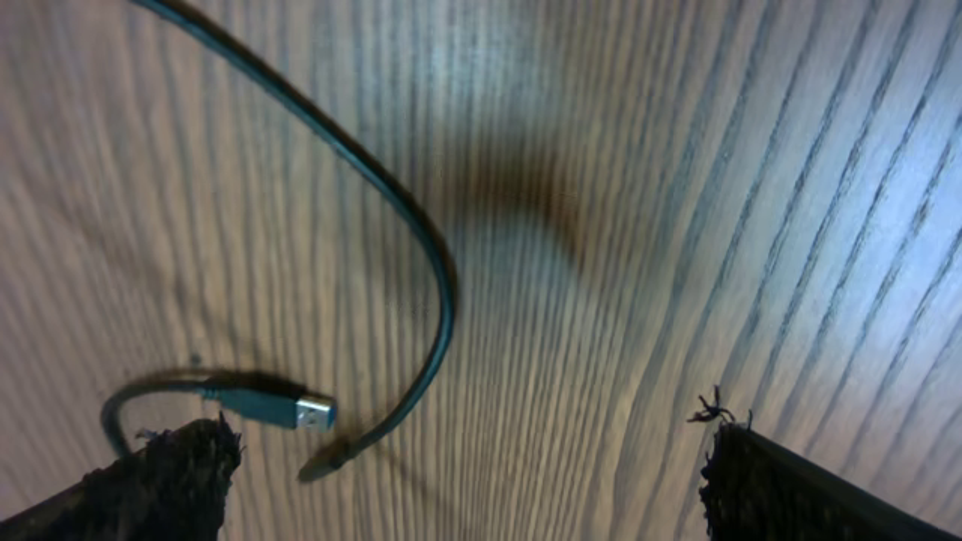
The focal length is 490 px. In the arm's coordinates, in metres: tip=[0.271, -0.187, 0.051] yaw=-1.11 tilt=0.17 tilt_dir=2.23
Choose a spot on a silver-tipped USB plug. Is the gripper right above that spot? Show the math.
Silver-tipped USB plug: pixel (302, 409)
Going straight down, the gripper lands at: (509, 298)
Error right in the picture ≈ -0.072 m
Error up in the picture ≈ -0.050 m
Picture right, in the arm's axes = (cos(yaw), sin(yaw)) = (cos(-1.11), sin(-1.11)) = (0.445, -0.896)
Picture up, in the arm's axes = (-sin(yaw), cos(yaw)) = (0.896, 0.445)
Move = error right · picture right + error up · picture up = -0.072 · (0.445, -0.896) + (-0.050) · (0.896, 0.445) = (-0.077, 0.042) m
New position = tip + move = (0.271, -0.187) + (-0.077, 0.042) = (0.194, -0.145) m
Length of the move = √((-0.077)² + 0.042²) = 0.088 m
Lined up (within 0.02 m)? 0.088 ≥ 0.02, so no
